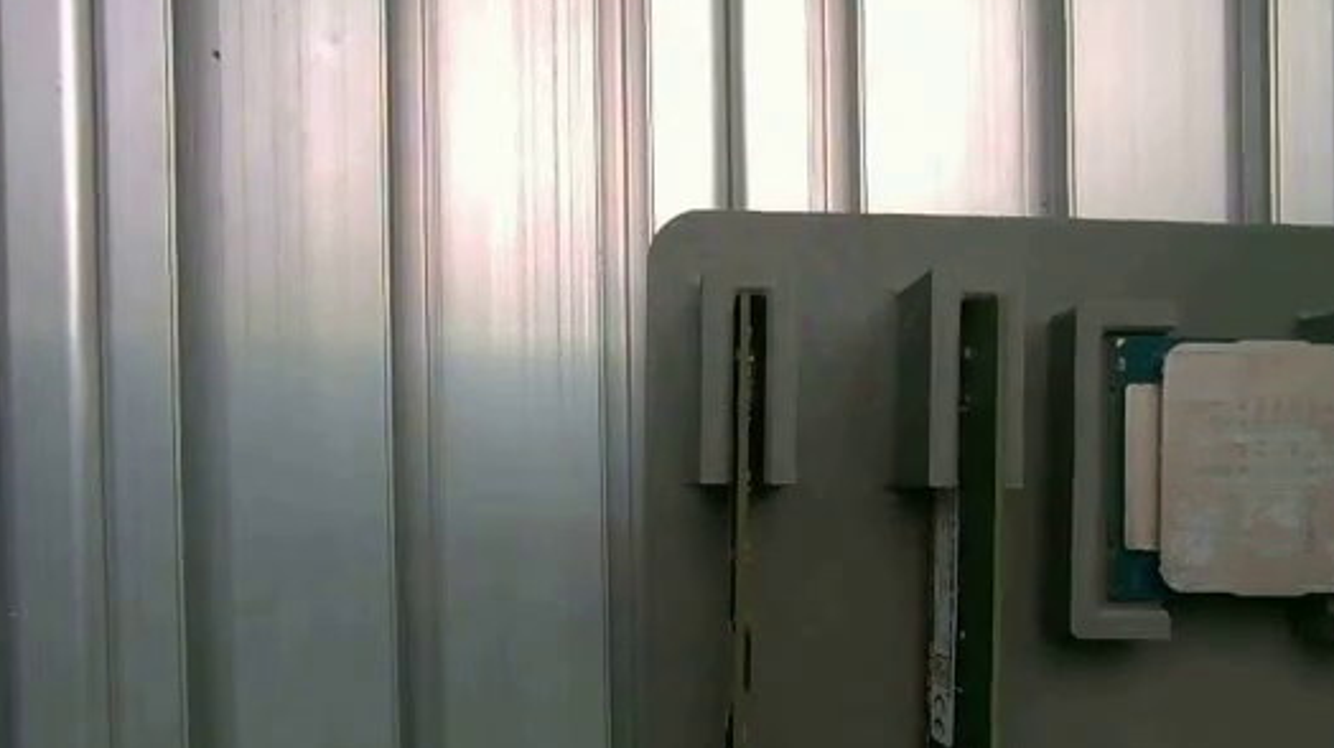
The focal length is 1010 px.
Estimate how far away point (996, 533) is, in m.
0.15
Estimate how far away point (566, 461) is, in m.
0.19
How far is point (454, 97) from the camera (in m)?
0.19
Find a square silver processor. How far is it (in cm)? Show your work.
Position in the image: (1276, 428)
Edge pixels: (1277, 342), (1277, 594)
Apparent size = 594 - 342 = 252 px
Physical size ~ 4.3 cm
Depth = focal length * physical size / apparent size = 1010 * 4.3 / 252 = 17.2 cm
